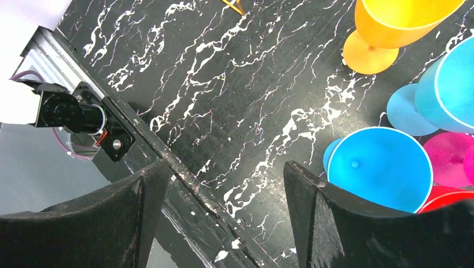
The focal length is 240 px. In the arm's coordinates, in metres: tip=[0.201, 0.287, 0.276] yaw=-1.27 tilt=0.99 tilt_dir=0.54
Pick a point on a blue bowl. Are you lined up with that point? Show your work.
Blue bowl: at (379, 166)
Going straight down, the gripper lands at: (285, 158)
Error right in the picture ≈ 0.120 m
Error up in the picture ≈ -0.008 m
Picture right, in the arm's axes = (cos(yaw), sin(yaw)) = (cos(-1.27), sin(-1.27)) = (0.296, -0.955)
Picture up, in the arm's axes = (-sin(yaw), cos(yaw)) = (0.955, 0.296)
Move = error right * picture right + error up * picture up = 0.120 * (0.296, -0.955) + (-0.008) * (0.955, 0.296) = (0.028, -0.117) m
Target = tip + move = (0.201, 0.287) + (0.028, -0.117) = (0.229, 0.170) m
Length of the move = sqrt(0.028^2 + (-0.117)^2) = 0.120 m
Lined up (within 0.02 m)? 0.120 >= 0.02, so no
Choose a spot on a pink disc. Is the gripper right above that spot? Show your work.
Pink disc: at (446, 147)
Going straight down, the gripper lands at: (285, 158)
Error right in the picture ≈ 0.218 m
Error up in the picture ≈ 0.014 m
Picture right, in the arm's axes = (cos(yaw), sin(yaw)) = (cos(-1.27), sin(-1.27)) = (0.296, -0.955)
Picture up, in the arm's axes = (-sin(yaw), cos(yaw)) = (0.955, 0.296)
Move = error right * picture right + error up * picture up = 0.218 * (0.296, -0.955) + 0.014 * (0.955, 0.296) = (0.078, -0.204) m
Target = tip + move = (0.201, 0.287) + (0.078, -0.204) = (0.279, 0.083) m
Length of the move = sqrt(0.078^2 + (-0.204)^2) = 0.218 m
Lined up (within 0.02 m)? 0.218 >= 0.02, so no
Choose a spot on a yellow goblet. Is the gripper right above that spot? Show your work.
Yellow goblet: at (368, 56)
Going straight down, the gripper lands at: (285, 158)
Error right in the picture ≈ 0.127 m
Error up in the picture ≈ 0.151 m
Picture right, in the arm's axes = (cos(yaw), sin(yaw)) = (cos(-1.27), sin(-1.27)) = (0.296, -0.955)
Picture up, in the arm's axes = (-sin(yaw), cos(yaw)) = (0.955, 0.296)
Move = error right * picture right + error up * picture up = 0.127 * (0.296, -0.955) + 0.151 * (0.955, 0.296) = (0.182, -0.077) m
Target = tip + move = (0.201, 0.287) + (0.182, -0.077) = (0.383, 0.210) m
Length of the move = sqrt(0.182^2 + (-0.077)^2) = 0.198 m
Lined up (within 0.02 m)? 0.198 >= 0.02, so no
